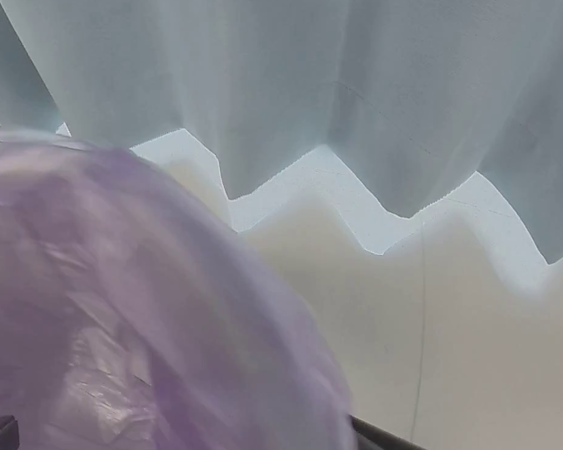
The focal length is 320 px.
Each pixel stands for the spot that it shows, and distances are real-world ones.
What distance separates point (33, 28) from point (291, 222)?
339 millimetres

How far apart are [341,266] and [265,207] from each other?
0.107 m

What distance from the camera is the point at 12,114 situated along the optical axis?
1.067 ft

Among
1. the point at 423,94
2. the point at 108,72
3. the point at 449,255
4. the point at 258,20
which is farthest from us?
the point at 449,255

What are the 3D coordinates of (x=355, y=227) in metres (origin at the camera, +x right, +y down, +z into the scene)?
(0.085, 0.002, 0.373)

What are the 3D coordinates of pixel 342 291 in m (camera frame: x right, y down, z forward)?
(0.064, 0.066, 0.330)

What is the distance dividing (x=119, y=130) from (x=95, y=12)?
0.152 m

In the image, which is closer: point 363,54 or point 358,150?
point 363,54

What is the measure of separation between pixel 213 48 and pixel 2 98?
13.03 inches

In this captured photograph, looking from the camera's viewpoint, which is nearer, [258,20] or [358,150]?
[258,20]

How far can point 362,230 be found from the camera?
37.2 centimetres

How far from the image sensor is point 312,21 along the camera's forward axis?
0.245 meters

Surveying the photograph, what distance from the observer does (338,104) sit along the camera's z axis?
34.3cm

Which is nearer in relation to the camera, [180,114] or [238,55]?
[238,55]

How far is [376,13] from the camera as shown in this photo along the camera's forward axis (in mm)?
247

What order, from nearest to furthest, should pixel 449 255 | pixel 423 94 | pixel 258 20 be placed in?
1. pixel 258 20
2. pixel 423 94
3. pixel 449 255

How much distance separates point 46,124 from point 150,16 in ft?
0.806

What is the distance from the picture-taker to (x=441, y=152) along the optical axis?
10.54 inches

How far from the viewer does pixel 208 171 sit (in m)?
0.398

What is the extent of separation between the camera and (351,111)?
0.334 meters

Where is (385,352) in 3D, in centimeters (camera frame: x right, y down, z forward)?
(10.5, 11.8, 30.0)

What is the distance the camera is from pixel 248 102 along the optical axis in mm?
256

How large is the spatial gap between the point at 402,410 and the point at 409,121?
0.250 m
